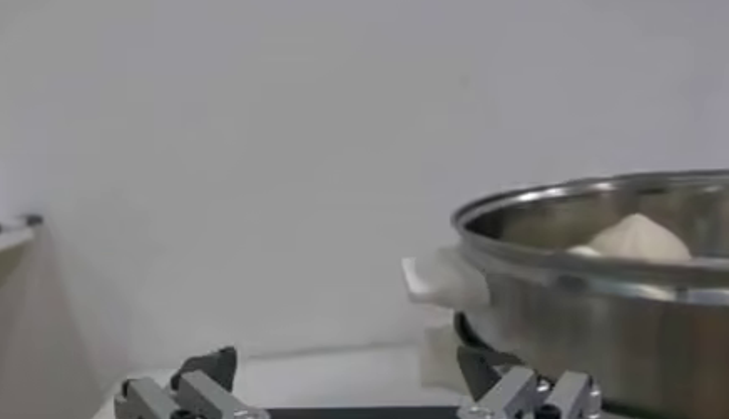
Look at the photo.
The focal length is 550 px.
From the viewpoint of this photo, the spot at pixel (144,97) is 25.6 in away.
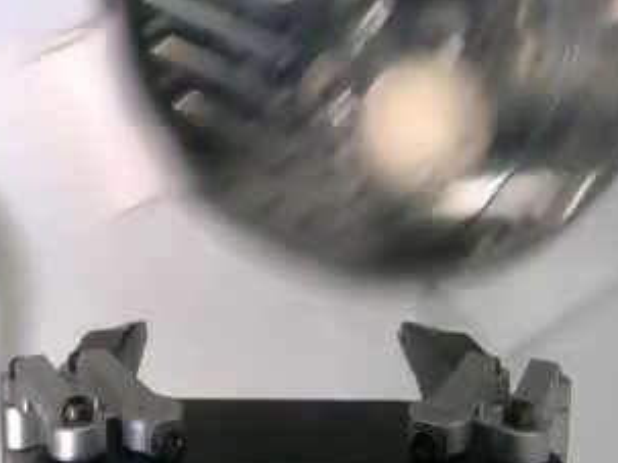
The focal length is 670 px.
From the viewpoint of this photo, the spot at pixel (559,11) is 16.4 in away.
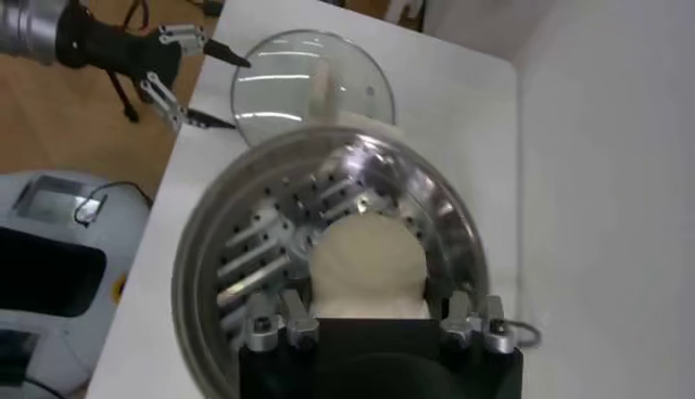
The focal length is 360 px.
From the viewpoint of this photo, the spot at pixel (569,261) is 20.1 in away.
